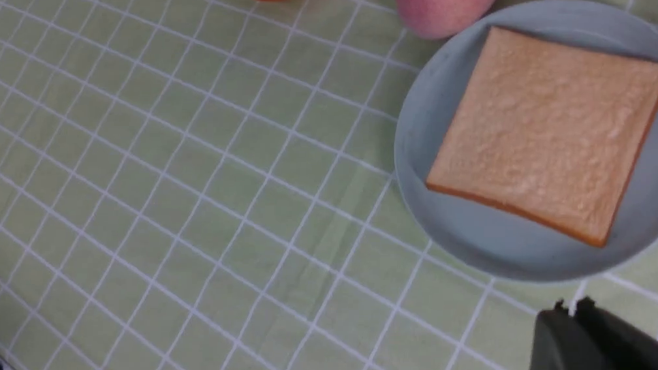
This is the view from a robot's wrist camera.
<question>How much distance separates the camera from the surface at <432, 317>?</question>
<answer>That's 384 millimeters.</answer>
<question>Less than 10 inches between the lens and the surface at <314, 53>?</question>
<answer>no</answer>
